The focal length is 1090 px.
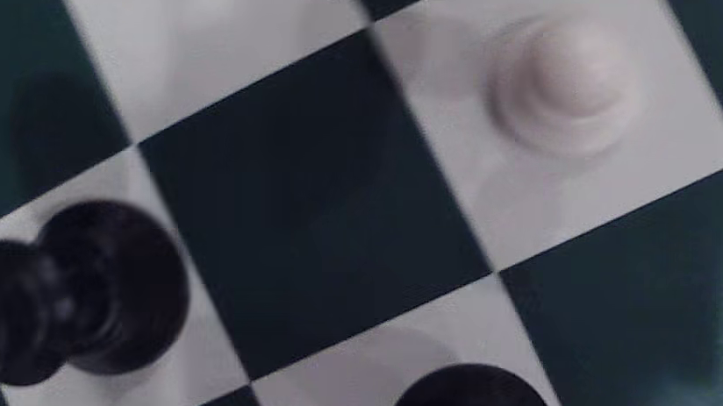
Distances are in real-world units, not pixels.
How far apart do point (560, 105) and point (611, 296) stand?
0.04m

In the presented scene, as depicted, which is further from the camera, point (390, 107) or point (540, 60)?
point (390, 107)

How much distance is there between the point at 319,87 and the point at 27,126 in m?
0.04

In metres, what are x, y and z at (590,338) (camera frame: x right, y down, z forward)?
(0.030, 0.017, 0.138)

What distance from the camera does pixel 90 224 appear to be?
0.452 feet

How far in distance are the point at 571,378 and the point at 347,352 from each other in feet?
0.10

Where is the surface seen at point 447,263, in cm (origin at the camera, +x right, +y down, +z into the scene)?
(1.1, 0.8, 14.0)

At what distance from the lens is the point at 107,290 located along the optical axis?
0.13 m

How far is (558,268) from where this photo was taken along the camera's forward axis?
0.454 ft

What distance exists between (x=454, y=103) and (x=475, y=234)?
0.02 meters

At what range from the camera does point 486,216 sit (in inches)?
5.50

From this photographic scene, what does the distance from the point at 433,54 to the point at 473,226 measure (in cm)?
2.3

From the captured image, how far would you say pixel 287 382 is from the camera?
0.14m

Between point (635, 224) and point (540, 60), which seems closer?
point (540, 60)

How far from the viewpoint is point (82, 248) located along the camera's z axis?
132 millimetres

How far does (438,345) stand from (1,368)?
6.2cm

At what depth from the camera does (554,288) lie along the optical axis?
139 mm

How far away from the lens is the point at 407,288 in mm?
141

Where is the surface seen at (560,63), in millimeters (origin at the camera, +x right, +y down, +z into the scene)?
(20, -15, 110)

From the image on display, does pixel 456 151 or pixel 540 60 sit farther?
pixel 456 151

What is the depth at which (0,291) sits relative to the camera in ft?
0.34
